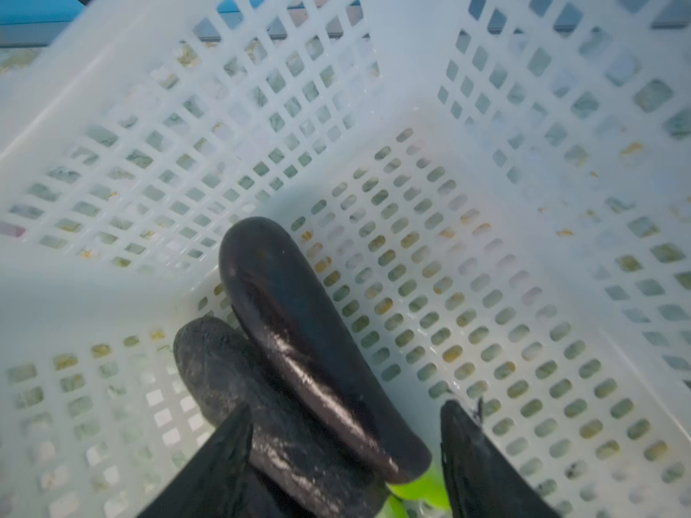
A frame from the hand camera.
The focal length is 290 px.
Question: How much distance separates the camera from the spot at (343, 295)?
A) 17 cm
B) 30 cm
Answer: A

Question: which is deeper the spot at (118, 194) or the spot at (405, 111)
A) the spot at (405, 111)
B) the spot at (118, 194)
Answer: A

Question: Distance of the spot at (324, 86) from the lens?
A) 52 cm
B) 27 cm
C) 14 cm
Answer: C

Question: What depth does the camera see the spot at (605, 413) at?
A) 14 cm
B) 22 cm
Answer: A

Question: Along the viewing direction, how far away is the spot at (565, 281)?
A) 9 cm
B) 15 cm
C) 25 cm
Answer: B

Question: depth from camera for the spot at (614, 239)
A) 13 cm
B) 51 cm
C) 26 cm
Answer: A

